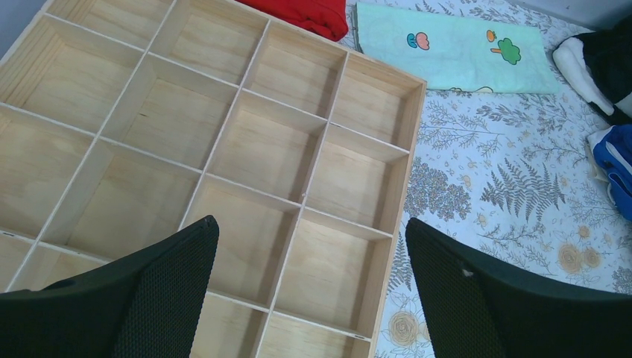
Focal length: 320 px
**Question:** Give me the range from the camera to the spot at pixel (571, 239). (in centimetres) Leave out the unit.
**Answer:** 48.0

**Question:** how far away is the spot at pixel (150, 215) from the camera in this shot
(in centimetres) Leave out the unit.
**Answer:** 35.0

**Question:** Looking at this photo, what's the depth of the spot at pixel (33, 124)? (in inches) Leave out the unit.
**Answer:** 13.3

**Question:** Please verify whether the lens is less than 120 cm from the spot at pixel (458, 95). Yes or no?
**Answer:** Yes

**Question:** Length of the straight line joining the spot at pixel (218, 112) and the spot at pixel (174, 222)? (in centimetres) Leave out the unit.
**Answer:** 14.3

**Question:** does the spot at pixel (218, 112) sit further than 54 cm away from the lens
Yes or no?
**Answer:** No

